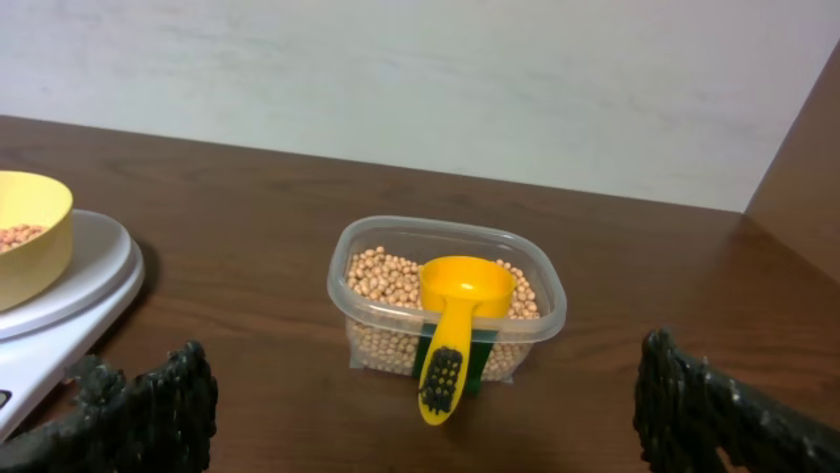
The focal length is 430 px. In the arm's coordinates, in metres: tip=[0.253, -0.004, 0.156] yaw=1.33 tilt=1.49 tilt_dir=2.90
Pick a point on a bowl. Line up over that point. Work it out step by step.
Bowl: pixel (40, 256)
Spot straight below the gripper: below the image
Error right in the image ≈ -0.215 m
Error up in the image ≈ 0.144 m
Image right, in the arm's axes = (cos(yaw), sin(yaw)) = (cos(1.33), sin(1.33)) = (0.238, 0.971)
Image up, in the arm's axes = (-sin(yaw), cos(yaw)) = (-0.971, 0.238)
Move = error right · image right + error up · image up = -0.215 · (0.238, 0.971) + 0.144 · (-0.971, 0.238) = (-0.191, -0.174) m
Goal = tip + move = (0.253, -0.004) + (-0.191, -0.174) = (0.062, -0.178) m
Distance to move = √((-0.191)² + (-0.174)²) = 0.258 m
Lined up before moving (within 0.02 m)? 0.258 ≥ 0.02, so no
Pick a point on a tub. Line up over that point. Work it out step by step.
Tub: pixel (446, 229)
Spot straight below the gripper: below the image
Error right in the image ≈ 0.033 m
Error up in the image ≈ 0.238 m
Image right, in the arm's axes = (cos(yaw), sin(yaw)) = (cos(1.33), sin(1.33)) = (0.238, 0.971)
Image up, in the arm's axes = (-sin(yaw), cos(yaw)) = (-0.971, 0.238)
Move = error right · image right + error up · image up = 0.033 · (0.238, 0.971) + 0.238 · (-0.971, 0.238) = (-0.223, 0.089) m
Goal = tip + move = (0.253, -0.004) + (-0.223, 0.089) = (0.030, 0.085) m
Distance to move = √((-0.223)² + 0.089²) = 0.240 m
Lined up before moving (within 0.02 m)? 0.240 ≥ 0.02, so no
